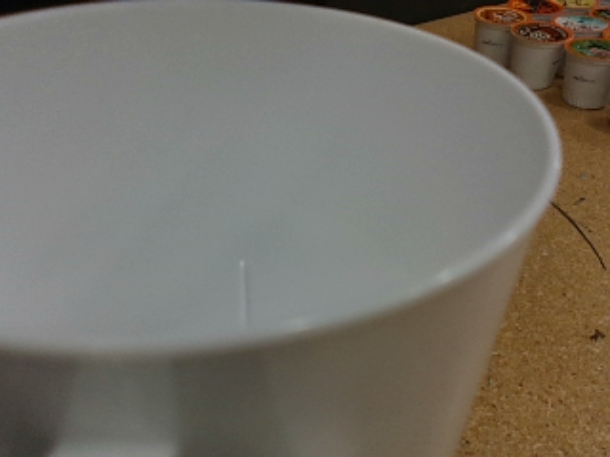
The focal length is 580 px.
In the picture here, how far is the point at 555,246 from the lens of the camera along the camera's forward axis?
0.33 m

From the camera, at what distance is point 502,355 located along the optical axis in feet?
0.86

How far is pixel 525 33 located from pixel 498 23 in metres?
0.03

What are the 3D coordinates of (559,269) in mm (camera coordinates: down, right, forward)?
(22, 129, 310)

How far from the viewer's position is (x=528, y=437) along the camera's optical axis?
9.05 inches

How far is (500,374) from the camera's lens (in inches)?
10.01

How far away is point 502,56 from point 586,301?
0.30 m

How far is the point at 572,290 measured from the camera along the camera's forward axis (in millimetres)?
298

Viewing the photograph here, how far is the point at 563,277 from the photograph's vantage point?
0.31 m

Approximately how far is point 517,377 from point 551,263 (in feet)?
0.28

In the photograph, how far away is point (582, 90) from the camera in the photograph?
1.512ft

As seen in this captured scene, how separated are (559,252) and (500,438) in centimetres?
13.2

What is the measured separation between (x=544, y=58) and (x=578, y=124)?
68mm

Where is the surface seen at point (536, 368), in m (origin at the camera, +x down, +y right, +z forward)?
(0.062, 0.097, 0.257)

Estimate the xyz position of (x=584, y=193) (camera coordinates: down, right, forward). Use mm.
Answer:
(-22, 170, 370)

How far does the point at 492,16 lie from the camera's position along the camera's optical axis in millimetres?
520

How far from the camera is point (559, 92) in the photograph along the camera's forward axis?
494 mm
